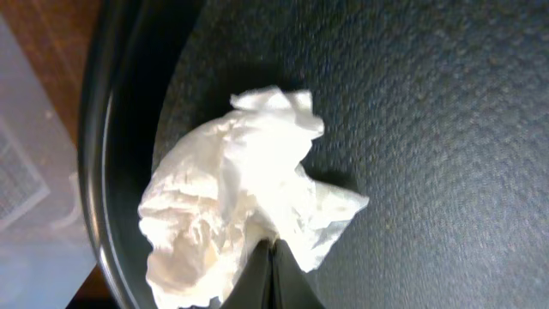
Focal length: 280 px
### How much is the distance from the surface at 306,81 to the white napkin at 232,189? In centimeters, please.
Approximately 4.4cm.

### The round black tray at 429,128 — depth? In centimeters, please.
Approximately 9.3cm.

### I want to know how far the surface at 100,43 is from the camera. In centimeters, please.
Approximately 8.4cm.

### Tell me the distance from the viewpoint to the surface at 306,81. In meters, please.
Approximately 0.092m.

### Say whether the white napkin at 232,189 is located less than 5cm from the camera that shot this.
Nope.

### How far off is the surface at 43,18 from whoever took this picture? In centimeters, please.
Approximately 9.5cm.

